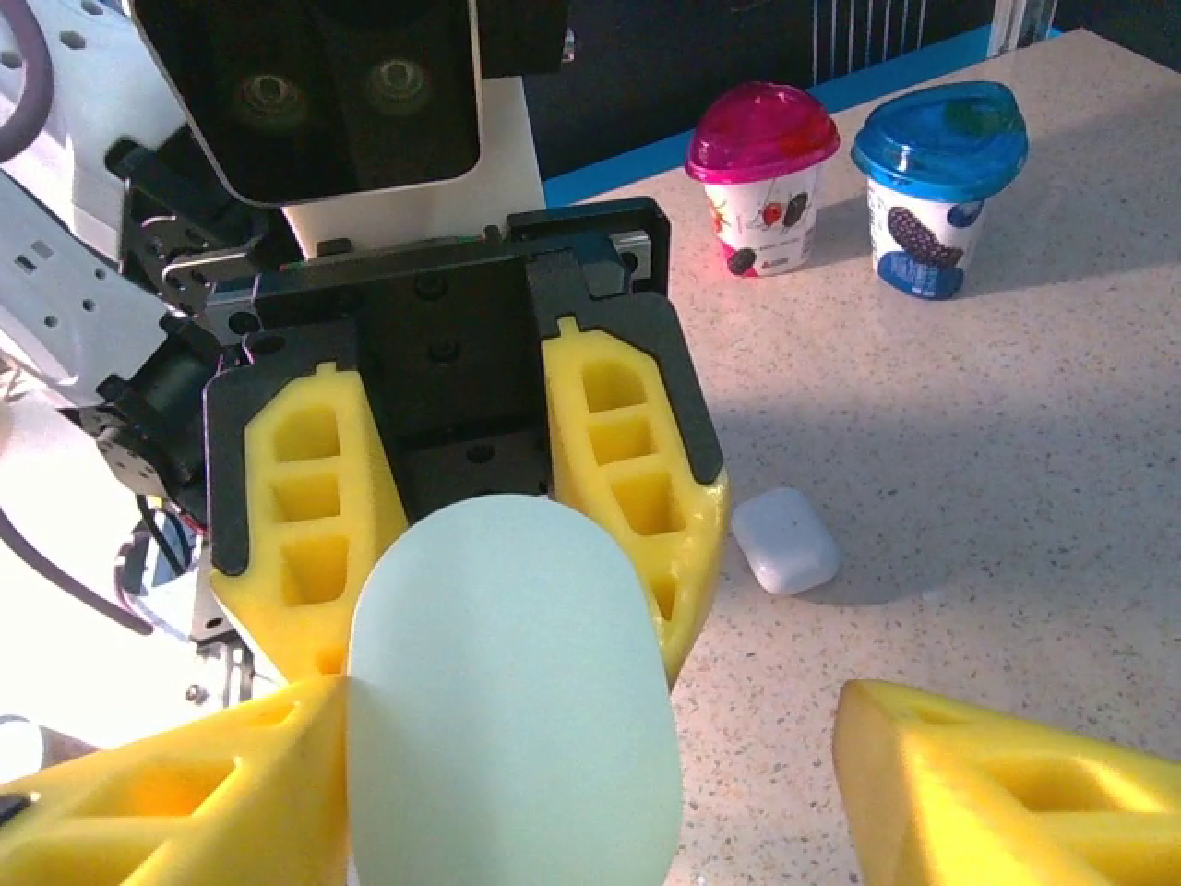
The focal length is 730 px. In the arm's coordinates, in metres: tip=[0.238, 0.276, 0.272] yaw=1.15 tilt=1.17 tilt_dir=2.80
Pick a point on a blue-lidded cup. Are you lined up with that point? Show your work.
Blue-lidded cup: pixel (942, 148)
Going straight down, the gripper lands at: (603, 718)
Gap right in the picture: about 0.180 m
Gap up in the picture: about 0.378 m
Picture right, in the arm's axes = (cos(yaw), sin(yaw)) = (cos(1.15), sin(1.15)) = (0.408, 0.913)
Picture up, in the arm's axes = (-sin(yaw), cos(yaw)) = (-0.913, 0.408)
Move = gap right * picture right + gap up * picture up = 0.180 * (0.408, 0.913) + 0.378 * (-0.913, 0.408) = (-0.272, 0.319) m
Goal = tip + move = (0.238, 0.276) + (-0.272, 0.319) = (-0.034, 0.595) m
Length of the move = sqrt((-0.272)^2 + 0.319^2) = 0.419 m
Lined up (within 0.02 m)? 0.419 >= 0.02, so no
